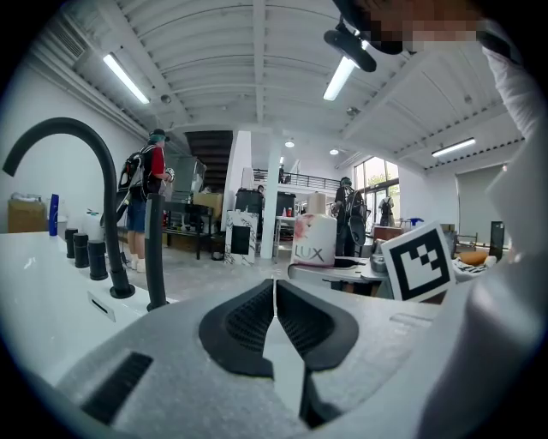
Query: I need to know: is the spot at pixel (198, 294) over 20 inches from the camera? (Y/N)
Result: Y
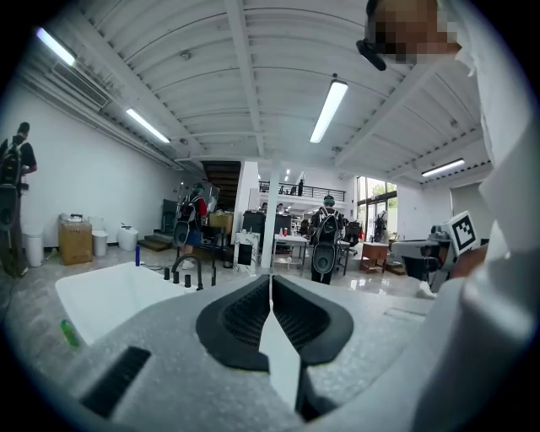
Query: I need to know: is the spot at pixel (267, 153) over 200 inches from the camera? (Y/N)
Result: N
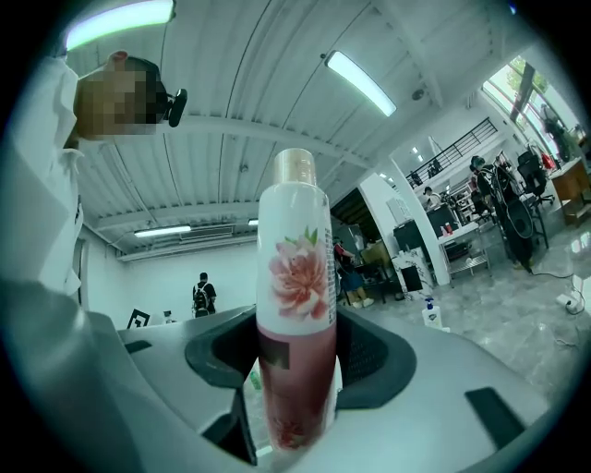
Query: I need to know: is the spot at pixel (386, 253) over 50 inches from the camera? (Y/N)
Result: Y
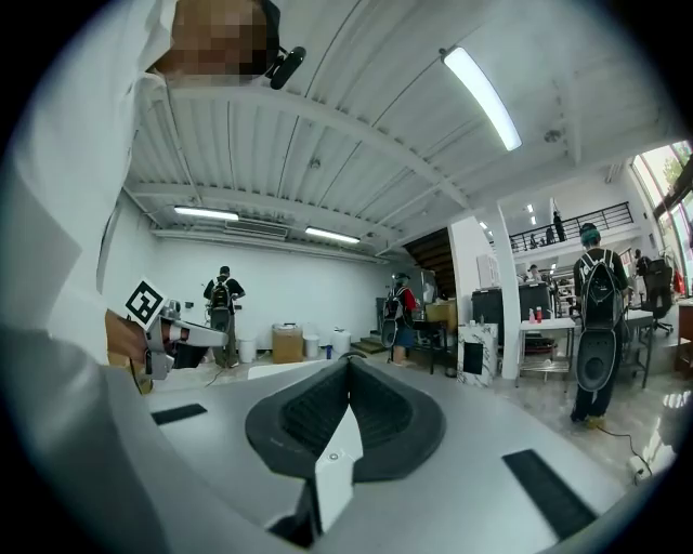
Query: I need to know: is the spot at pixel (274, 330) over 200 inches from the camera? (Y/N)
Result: N
